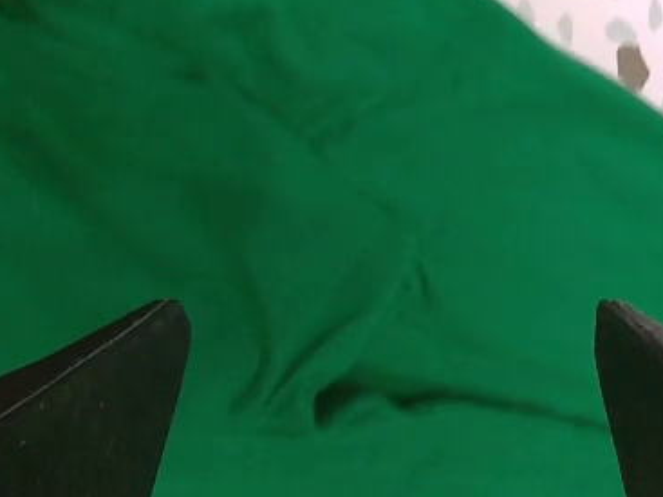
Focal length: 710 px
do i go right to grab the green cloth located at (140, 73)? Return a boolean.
False
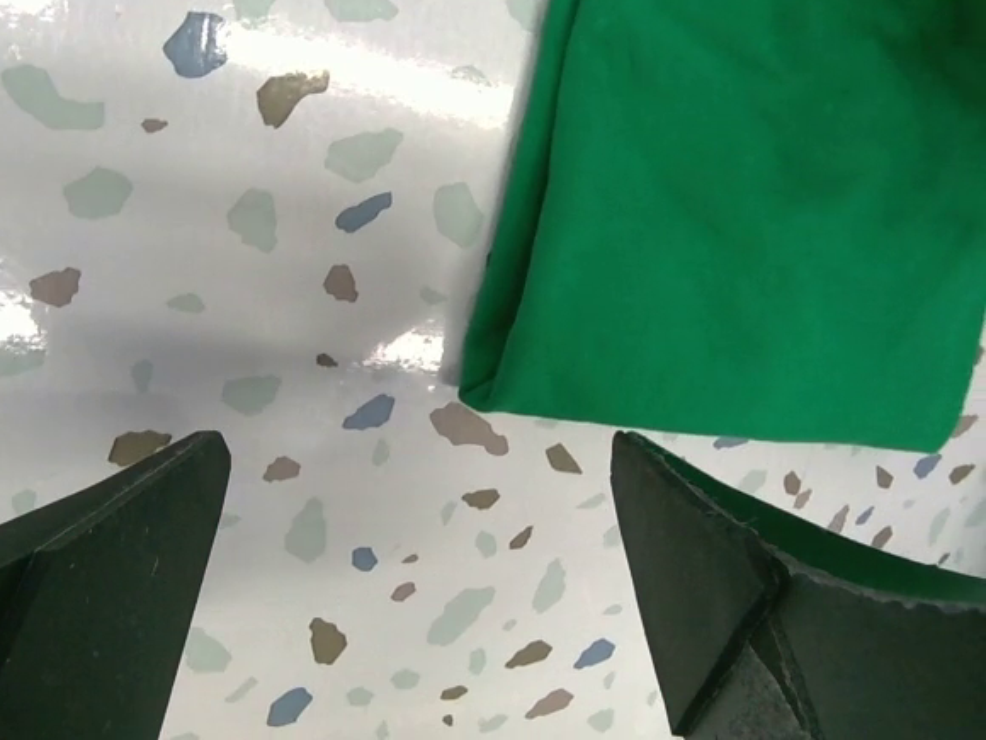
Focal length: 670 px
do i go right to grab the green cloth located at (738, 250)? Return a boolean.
True
